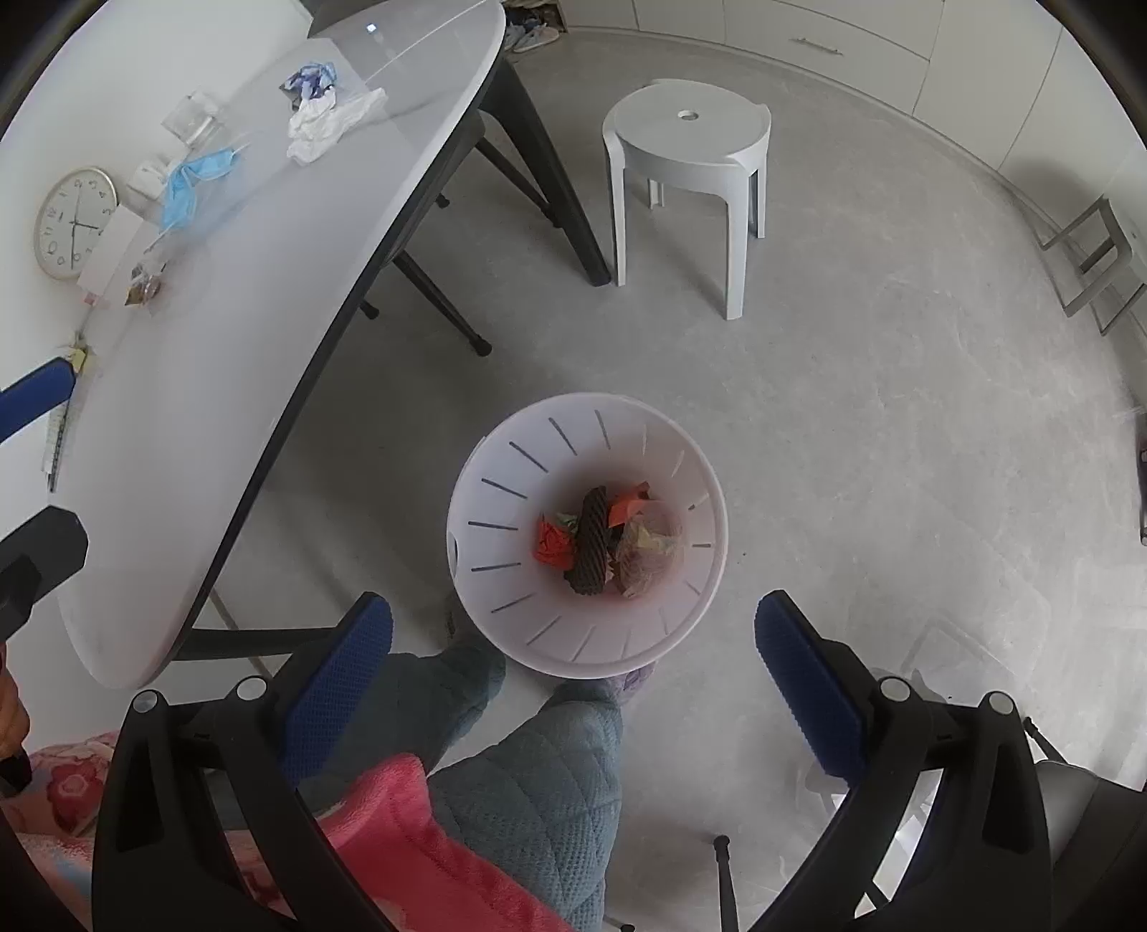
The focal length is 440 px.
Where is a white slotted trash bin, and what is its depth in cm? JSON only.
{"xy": [500, 460], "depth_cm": 43.8}
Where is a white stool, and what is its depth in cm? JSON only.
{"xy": [687, 166], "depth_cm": 54.5}
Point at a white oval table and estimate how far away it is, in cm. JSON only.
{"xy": [213, 345], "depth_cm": 23.4}
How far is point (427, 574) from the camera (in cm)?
97.4
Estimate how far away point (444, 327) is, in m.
1.084
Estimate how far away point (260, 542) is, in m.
1.137
